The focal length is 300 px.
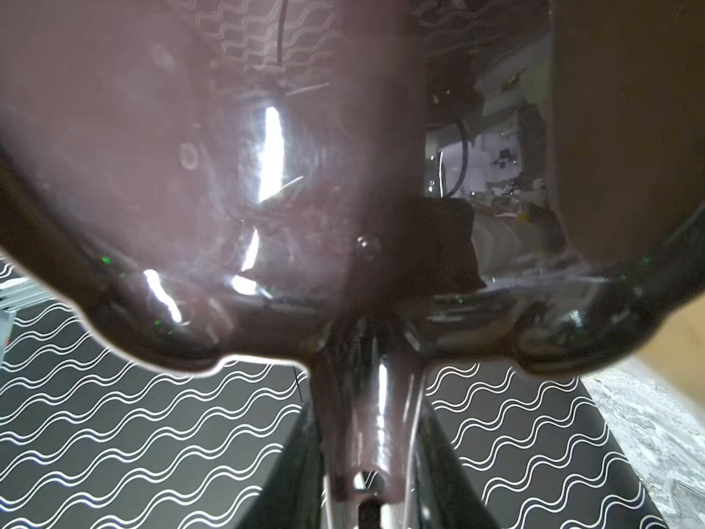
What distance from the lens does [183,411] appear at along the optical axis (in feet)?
1.73

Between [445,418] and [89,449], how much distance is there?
0.57 meters

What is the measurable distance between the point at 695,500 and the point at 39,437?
3.027ft

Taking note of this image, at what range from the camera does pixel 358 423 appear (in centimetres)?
7.2

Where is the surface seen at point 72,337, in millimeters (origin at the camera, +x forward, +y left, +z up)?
(595, 518, -127)

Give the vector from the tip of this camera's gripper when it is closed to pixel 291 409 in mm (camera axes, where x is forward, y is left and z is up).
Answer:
(429, 108, -183)

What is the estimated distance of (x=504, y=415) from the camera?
0.50 m

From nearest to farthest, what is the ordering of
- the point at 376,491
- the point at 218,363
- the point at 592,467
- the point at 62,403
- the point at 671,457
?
the point at 376,491
the point at 218,363
the point at 671,457
the point at 592,467
the point at 62,403

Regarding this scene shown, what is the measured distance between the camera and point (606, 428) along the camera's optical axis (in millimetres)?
486

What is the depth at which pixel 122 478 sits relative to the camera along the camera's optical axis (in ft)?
1.62

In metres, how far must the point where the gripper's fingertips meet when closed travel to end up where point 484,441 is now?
0.50

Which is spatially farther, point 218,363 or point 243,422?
point 243,422

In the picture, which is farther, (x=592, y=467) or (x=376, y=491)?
(x=592, y=467)

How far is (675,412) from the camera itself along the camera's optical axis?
321 millimetres

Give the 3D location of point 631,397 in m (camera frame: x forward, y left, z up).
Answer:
(0.370, -0.367, -0.163)

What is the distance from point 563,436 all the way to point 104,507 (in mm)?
723

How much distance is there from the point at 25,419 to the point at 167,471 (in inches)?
10.28

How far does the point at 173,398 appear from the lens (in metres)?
0.54

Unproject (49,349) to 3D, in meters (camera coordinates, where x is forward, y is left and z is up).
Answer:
(0.588, 0.551, -0.144)

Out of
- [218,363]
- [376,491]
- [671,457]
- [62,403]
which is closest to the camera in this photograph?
[376,491]

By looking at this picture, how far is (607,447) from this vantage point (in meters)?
0.47

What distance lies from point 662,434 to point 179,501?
665 mm

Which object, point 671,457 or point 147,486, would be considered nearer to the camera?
point 671,457

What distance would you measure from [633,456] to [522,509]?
0.17 m

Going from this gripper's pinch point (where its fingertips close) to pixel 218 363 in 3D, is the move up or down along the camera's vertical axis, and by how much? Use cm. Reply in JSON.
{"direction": "up", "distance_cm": 2.0}

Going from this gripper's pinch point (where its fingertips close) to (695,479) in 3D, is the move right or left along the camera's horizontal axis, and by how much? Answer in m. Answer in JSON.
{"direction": "right", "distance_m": 0.389}

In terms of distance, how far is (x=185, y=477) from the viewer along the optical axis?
1.606 ft
